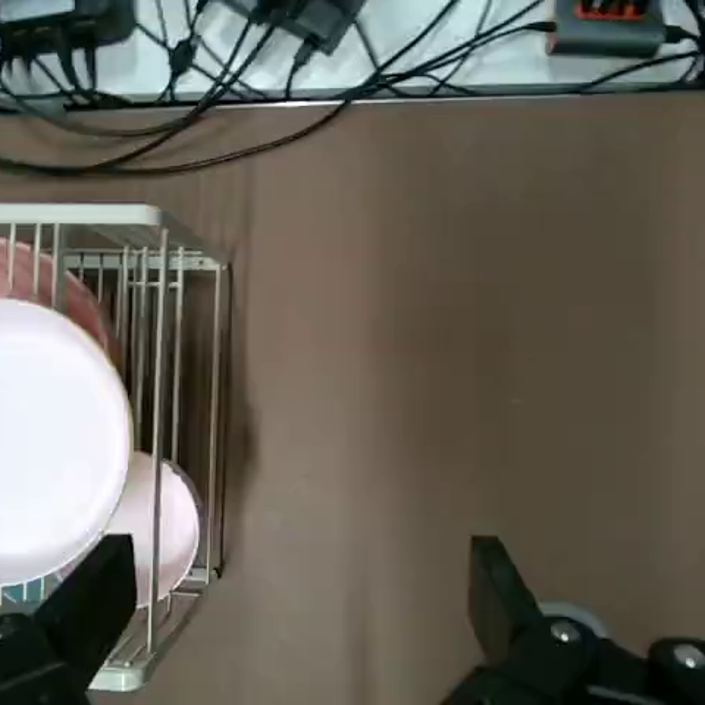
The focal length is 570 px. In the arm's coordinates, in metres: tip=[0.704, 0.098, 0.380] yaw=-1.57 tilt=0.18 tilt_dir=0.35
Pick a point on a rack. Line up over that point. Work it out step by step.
Rack: pixel (181, 388)
Spot straight below the gripper: (360, 432)
Gap right in the picture ~ -0.170 m
Gap up in the picture ~ 0.043 m
Picture right, in the arm's axes = (cos(yaw), sin(yaw)) = (cos(-1.57), sin(-1.57)) = (0.001, -1.000)
Picture up, in the arm's axes = (-sin(yaw), cos(yaw)) = (1.000, 0.001)
Move = gap right * picture right + gap up * picture up = -0.170 * (0.001, -1.000) + 0.043 * (1.000, 0.001) = (0.043, 0.170) m
Goal = tip + move = (0.704, 0.098) + (0.043, 0.170) = (0.747, 0.268) m
Distance to move = sqrt(0.043**2 + 0.170**2) = 0.175 m
Already lined up (within 0.02 m)? 0.175 >= 0.02, so no
